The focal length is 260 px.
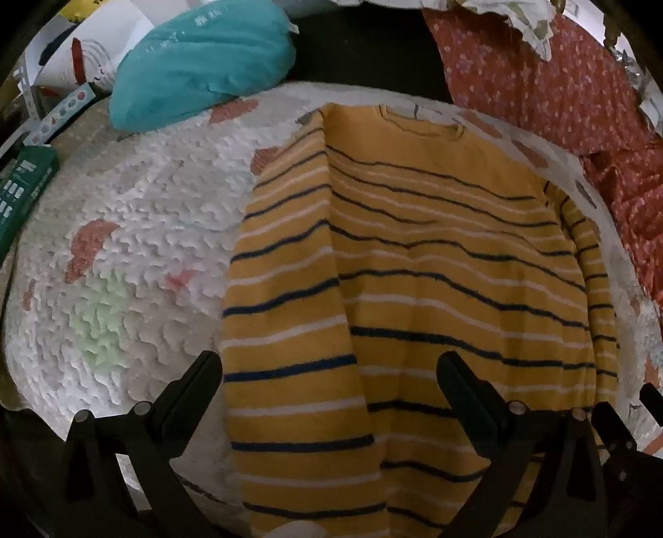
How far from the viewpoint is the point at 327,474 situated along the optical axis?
0.333 feet

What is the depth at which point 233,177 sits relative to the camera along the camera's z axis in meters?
0.260

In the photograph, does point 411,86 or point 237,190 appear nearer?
point 237,190

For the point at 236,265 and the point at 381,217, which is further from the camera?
the point at 381,217

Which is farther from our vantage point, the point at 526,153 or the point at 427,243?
the point at 526,153

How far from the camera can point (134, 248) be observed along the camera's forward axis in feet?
0.657

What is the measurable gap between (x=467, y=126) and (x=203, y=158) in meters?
0.439

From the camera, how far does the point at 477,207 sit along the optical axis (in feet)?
0.758

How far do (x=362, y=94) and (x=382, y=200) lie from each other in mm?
313

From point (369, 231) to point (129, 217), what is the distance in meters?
0.268

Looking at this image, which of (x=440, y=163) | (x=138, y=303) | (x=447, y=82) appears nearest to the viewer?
(x=138, y=303)

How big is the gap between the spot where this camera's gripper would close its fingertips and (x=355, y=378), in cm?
2.3

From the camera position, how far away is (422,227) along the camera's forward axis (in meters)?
0.209

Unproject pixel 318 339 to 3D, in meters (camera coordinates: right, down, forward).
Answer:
(-0.006, 0.033, 0.134)

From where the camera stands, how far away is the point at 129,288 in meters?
0.176

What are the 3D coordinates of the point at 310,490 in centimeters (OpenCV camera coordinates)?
(-1.0, 11.0, 9.8)

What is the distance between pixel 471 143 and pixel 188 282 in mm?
394

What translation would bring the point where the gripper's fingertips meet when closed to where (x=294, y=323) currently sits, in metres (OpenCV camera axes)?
(-0.019, -0.009, 0.012)

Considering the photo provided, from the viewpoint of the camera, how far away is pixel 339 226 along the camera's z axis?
0.193m

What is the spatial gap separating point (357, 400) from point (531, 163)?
49.5 cm

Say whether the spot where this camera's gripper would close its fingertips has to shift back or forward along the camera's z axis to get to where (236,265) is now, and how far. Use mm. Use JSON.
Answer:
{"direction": "forward", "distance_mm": 44}

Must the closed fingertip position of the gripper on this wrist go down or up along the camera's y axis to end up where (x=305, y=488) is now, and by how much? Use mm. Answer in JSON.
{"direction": "down", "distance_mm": 76}

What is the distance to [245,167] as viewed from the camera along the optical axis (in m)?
0.270

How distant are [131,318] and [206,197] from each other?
147mm

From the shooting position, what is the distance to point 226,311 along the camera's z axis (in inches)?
6.29

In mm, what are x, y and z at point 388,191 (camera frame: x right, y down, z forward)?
(57, -84, 235)

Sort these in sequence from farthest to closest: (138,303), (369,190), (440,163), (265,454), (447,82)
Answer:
(447,82) > (440,163) > (369,190) > (138,303) > (265,454)
